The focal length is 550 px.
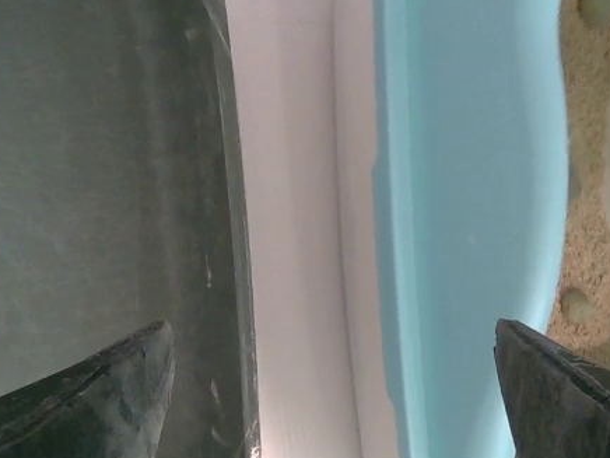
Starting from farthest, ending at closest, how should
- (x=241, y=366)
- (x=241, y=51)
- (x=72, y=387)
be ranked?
(x=241, y=51) > (x=241, y=366) > (x=72, y=387)

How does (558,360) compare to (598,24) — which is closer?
(558,360)

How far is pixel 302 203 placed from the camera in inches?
13.31

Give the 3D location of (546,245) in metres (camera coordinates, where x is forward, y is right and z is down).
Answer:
(0.219, 0.100, 0.007)

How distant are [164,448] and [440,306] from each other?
170 mm

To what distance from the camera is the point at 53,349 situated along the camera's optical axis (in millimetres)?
272

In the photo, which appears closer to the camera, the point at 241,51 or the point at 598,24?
the point at 241,51

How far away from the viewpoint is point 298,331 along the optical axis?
33.8cm

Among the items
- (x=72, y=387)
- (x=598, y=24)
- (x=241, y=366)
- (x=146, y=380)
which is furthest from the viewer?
(x=598, y=24)

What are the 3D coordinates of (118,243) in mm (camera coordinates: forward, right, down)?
(286, -96, 8)

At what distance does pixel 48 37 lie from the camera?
0.270 meters

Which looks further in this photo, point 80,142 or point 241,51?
point 241,51

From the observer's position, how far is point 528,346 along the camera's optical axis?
12.1 centimetres

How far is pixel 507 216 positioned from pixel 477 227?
0.58 inches

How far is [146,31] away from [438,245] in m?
0.181

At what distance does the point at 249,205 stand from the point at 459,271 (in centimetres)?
13.2

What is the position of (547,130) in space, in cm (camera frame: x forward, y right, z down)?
(21.4, 9.7, -3.9)

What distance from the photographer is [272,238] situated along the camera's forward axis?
328 millimetres

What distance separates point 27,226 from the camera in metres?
0.266

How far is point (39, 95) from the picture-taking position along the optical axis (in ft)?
0.881

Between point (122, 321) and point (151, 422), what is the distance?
6.54 inches

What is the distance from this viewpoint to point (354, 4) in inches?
11.43

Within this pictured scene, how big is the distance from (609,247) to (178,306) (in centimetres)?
38.5
